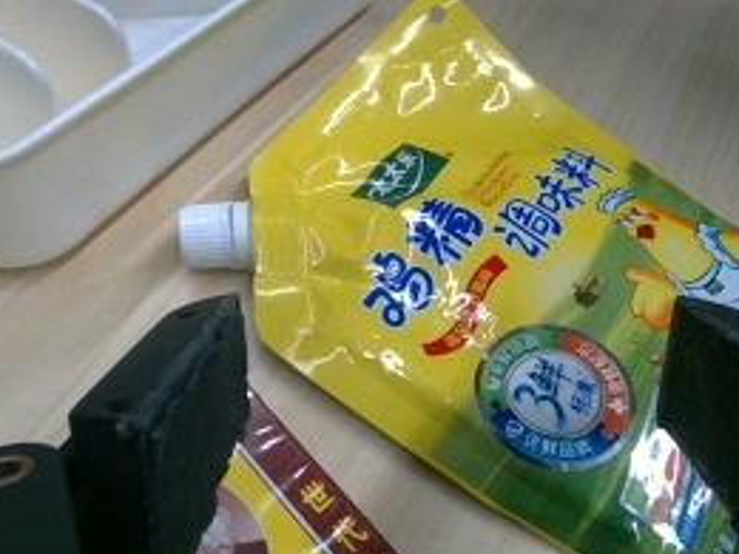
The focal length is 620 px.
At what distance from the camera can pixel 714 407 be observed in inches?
3.36

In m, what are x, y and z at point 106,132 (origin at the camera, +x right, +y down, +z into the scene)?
(-0.073, -0.040, 0.178)

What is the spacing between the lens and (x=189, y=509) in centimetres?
7.7

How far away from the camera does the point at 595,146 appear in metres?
0.228

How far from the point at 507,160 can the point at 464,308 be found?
6.4 centimetres

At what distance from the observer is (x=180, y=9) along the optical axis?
0.868ft

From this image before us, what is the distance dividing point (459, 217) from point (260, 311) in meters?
0.068

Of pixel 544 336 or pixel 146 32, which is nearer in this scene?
pixel 544 336

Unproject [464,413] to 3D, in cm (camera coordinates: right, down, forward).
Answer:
(2.5, 3.6, 16.2)

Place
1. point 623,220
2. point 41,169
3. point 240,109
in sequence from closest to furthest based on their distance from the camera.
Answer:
point 41,169
point 623,220
point 240,109

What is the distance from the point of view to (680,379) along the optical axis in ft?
0.310

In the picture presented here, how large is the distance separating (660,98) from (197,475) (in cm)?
27.6

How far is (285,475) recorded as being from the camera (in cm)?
14.0

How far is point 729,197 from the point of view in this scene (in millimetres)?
244

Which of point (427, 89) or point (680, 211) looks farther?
point (427, 89)

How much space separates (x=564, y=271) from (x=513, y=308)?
0.021 metres

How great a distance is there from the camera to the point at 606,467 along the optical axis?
5.94 inches
